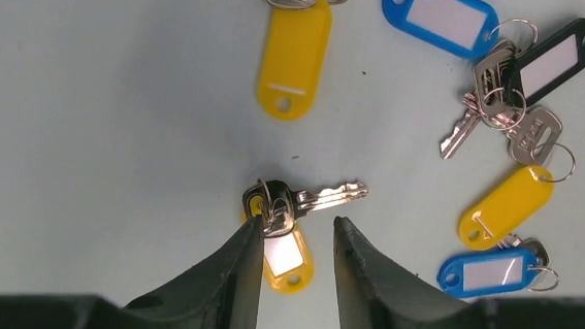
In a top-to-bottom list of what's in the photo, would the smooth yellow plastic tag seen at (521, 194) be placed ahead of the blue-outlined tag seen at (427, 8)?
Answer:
no
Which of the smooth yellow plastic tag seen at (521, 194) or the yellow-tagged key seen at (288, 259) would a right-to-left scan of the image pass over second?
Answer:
the yellow-tagged key
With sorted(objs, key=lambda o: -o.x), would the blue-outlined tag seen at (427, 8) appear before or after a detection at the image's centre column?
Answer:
before
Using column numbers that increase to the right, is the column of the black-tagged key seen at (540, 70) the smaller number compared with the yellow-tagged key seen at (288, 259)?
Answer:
no
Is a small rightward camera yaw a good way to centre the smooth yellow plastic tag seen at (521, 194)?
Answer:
yes
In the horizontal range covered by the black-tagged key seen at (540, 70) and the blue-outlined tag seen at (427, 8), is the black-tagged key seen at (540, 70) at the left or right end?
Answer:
right
